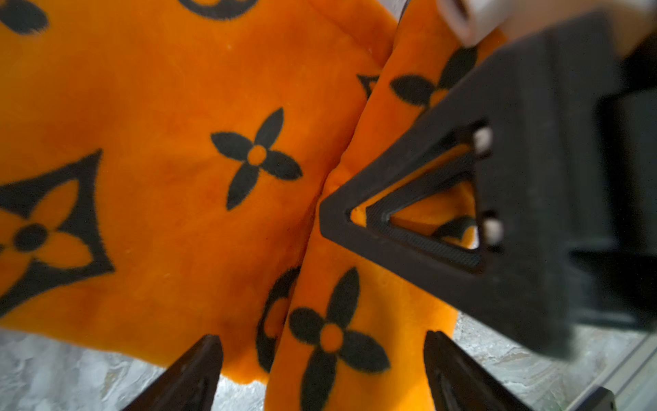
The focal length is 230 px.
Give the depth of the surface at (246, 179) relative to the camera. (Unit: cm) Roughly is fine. roughly 12 centimeters
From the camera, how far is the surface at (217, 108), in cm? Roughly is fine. roughly 12 centimeters
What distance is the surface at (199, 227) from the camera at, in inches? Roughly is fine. roughly 5 inches
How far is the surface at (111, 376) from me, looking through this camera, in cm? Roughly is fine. roughly 12 centimeters
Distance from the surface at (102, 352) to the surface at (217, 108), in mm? roughly 135 millimeters
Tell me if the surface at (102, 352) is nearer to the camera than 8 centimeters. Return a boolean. false
